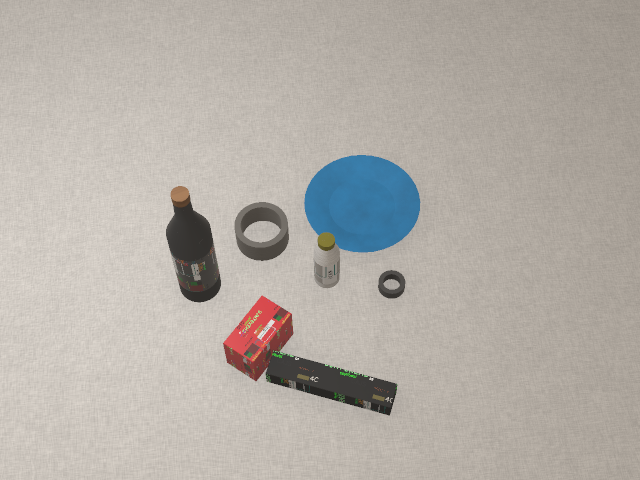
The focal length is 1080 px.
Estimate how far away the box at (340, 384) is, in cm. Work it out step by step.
True span ≈ 22.1 cm
Edge pixels: (268, 365), (393, 399)
Span in the image = sqrt((393 - 268)^2 + (399 - 365)^2) = 130 px
Distance from the camera = focal length * true span / span in the image = 1080 * 22.1 / 130 = 183.6 cm
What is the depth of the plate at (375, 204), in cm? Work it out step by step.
True span ≈ 21.8 cm
Edge pixels: (304, 204), (419, 204)
Span in the image = 419 - 304 = 115 px
Distance from the camera = focal length * true span / span in the image = 1080 * 21.8 / 115 = 204.7 cm
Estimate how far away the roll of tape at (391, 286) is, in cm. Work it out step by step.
True span ≈ 5.3 cm
Edge pixels: (391, 270), (391, 298)
Span in the image = 298 - 270 = 28 px
Distance from the camera = focal length * true span / span in the image = 1080 * 5.3 / 28 = 204.4 cm
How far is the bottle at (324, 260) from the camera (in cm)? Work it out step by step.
True span ≈ 4.4 cm
Edge pixels: (314, 260), (339, 260)
Span in the image = 339 - 314 = 25 px
Distance from the camera = focal length * true span / span in the image = 1080 * 4.4 / 25 = 190.1 cm
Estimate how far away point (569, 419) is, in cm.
184.0
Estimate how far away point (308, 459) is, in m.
1.810
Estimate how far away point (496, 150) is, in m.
2.128
